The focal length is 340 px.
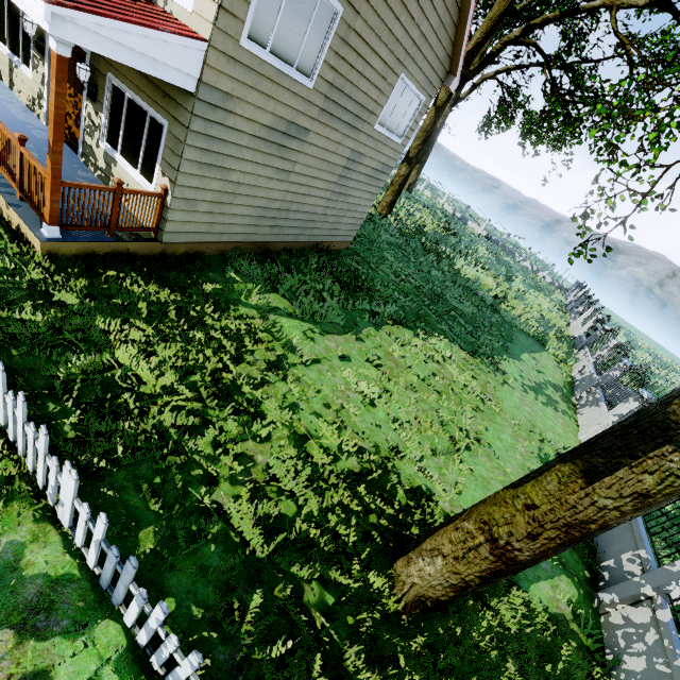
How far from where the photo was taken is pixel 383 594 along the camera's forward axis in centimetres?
426

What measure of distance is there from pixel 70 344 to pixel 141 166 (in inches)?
163

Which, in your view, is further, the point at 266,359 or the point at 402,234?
the point at 402,234

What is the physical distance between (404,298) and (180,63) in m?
9.44

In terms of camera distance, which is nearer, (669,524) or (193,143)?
(193,143)

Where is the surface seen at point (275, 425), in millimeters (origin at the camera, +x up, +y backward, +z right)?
(-1374, -5461, -1032)

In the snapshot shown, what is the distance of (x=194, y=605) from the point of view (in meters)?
3.35

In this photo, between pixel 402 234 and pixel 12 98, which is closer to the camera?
pixel 12 98

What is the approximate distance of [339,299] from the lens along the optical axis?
1002cm

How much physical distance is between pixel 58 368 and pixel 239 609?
3658mm

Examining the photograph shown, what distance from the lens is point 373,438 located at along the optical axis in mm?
6359

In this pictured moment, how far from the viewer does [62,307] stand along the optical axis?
5.12m

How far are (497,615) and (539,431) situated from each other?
6.33 m

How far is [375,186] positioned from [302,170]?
4.17 m

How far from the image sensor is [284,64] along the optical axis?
6.35 meters

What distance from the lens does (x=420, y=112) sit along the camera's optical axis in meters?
10.9

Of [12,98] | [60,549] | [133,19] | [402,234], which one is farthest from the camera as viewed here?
[402,234]

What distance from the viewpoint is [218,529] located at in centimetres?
395

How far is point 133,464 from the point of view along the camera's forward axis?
13.2ft

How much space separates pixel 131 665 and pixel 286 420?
3.24 meters

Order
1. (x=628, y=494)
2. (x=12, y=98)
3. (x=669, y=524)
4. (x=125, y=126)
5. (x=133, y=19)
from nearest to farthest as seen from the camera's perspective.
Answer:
1. (x=628, y=494)
2. (x=133, y=19)
3. (x=125, y=126)
4. (x=12, y=98)
5. (x=669, y=524)

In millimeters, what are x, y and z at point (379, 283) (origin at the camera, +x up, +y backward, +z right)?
(2056, -12297, 1441)

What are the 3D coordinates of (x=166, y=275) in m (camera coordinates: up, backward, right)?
(1.30, -6.88, -3.52)
